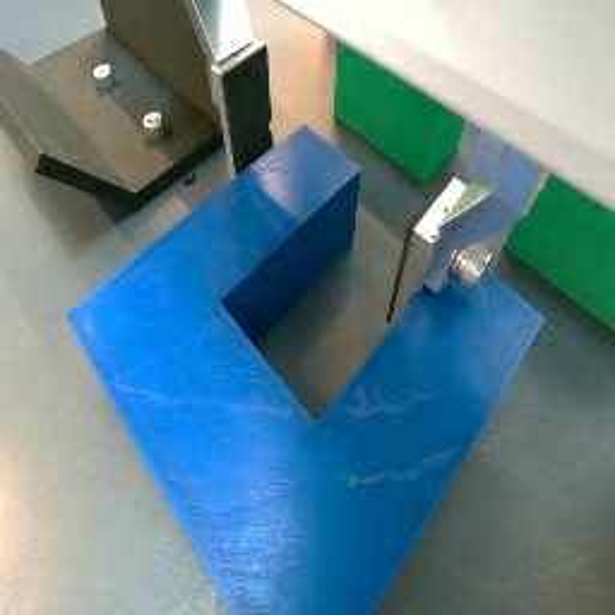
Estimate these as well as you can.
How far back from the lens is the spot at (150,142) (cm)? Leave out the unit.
18.2
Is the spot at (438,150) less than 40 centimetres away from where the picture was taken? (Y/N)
Y
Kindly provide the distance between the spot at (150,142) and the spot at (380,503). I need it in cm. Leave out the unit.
16.2
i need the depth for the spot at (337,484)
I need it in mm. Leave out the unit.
88
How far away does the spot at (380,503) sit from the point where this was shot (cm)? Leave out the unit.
8.6
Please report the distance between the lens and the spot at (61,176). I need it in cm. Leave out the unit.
13.8
